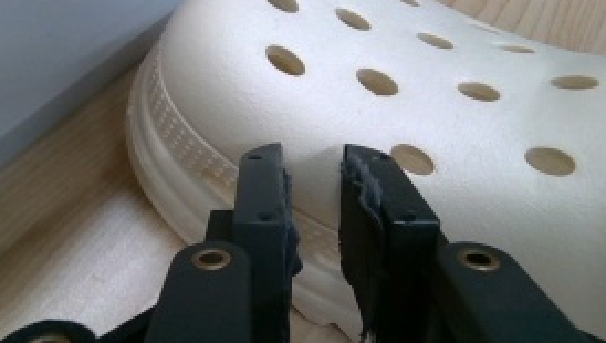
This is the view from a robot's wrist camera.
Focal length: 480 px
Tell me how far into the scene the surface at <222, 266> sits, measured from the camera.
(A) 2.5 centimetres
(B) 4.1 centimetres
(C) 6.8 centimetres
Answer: C
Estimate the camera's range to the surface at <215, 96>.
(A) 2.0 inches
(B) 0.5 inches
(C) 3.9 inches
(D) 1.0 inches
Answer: C
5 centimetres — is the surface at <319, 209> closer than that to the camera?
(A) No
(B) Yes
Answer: A
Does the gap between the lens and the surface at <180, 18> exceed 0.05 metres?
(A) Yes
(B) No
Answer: A
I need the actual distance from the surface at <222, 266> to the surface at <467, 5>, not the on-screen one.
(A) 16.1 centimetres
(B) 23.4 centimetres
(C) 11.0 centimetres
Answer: B
